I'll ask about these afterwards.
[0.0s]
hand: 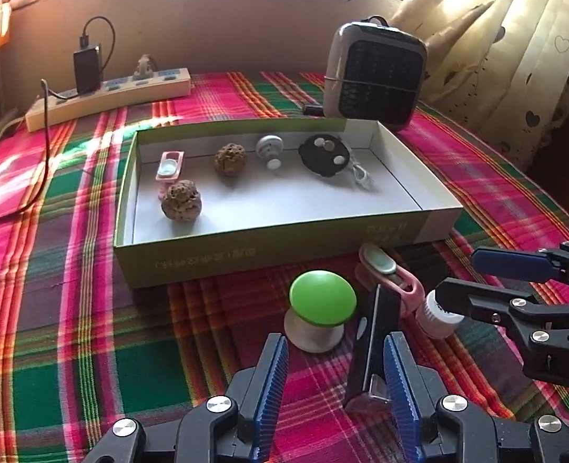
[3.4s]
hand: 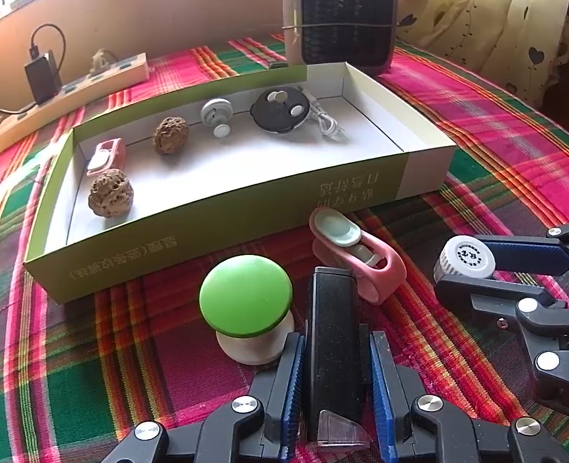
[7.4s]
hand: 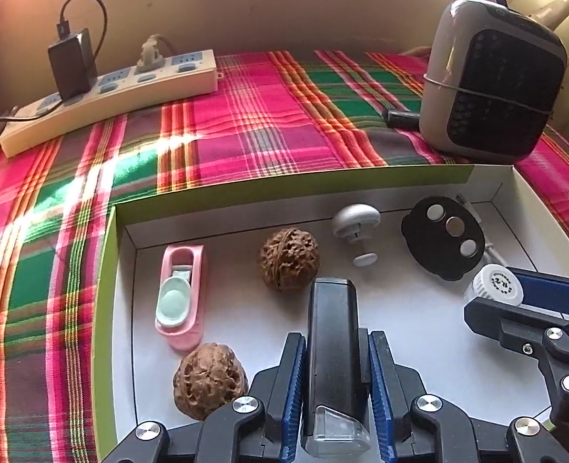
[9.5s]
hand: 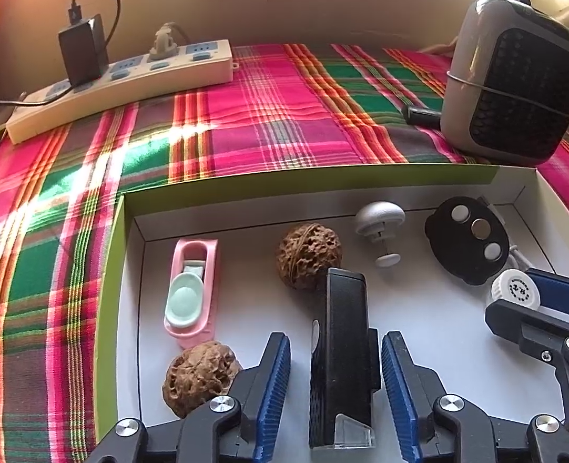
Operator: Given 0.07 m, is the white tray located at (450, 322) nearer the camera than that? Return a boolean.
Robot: False
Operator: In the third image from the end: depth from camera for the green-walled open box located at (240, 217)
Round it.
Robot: The camera is separated from the green-walled open box located at (240, 217) by 0.15 m.
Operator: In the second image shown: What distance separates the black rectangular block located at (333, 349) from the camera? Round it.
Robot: Along the camera's viewing axis, the black rectangular block located at (333, 349) is 0.10 m out.
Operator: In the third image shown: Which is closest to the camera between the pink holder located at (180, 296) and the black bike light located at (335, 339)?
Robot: From the camera's viewpoint, the closer of the pink holder located at (180, 296) and the black bike light located at (335, 339) is the black bike light.
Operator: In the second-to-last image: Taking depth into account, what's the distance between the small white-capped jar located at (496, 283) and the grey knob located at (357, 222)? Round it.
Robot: A straight line from the small white-capped jar located at (496, 283) to the grey knob located at (357, 222) would be 0.08 m long.
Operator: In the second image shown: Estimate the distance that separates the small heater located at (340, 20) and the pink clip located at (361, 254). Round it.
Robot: The vector from the small heater located at (340, 20) to the pink clip located at (361, 254) has a length of 0.26 m.
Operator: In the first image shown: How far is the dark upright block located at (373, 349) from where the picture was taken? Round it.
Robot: The photo places the dark upright block located at (373, 349) at a depth of 0.14 m.
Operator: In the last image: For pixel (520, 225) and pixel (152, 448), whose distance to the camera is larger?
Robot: In terms of distance to the camera, between pixel (520, 225) and pixel (152, 448) the larger belongs to pixel (520, 225).
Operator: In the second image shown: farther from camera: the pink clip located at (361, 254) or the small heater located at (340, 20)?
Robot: Given the pink clip located at (361, 254) and the small heater located at (340, 20), the farther one from the lens is the small heater.
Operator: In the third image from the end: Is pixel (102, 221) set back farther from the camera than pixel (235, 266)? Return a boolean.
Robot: True
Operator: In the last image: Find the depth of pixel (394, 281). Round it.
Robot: Pixel (394, 281) lies at roughly 0.15 m from the camera.
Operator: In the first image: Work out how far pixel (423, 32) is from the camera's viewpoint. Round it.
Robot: Relative to the camera, pixel (423, 32) sits at a depth of 0.55 m.
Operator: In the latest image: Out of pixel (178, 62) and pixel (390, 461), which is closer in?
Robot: The nearer to the camera, of pixel (178, 62) and pixel (390, 461), is pixel (390, 461).
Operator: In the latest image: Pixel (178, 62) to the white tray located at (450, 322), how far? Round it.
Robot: Pixel (178, 62) and the white tray located at (450, 322) sit about 0.31 m from each other.
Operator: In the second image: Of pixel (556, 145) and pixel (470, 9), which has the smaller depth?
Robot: Pixel (556, 145) and pixel (470, 9) differ in depth, and the closer of them is pixel (556, 145).
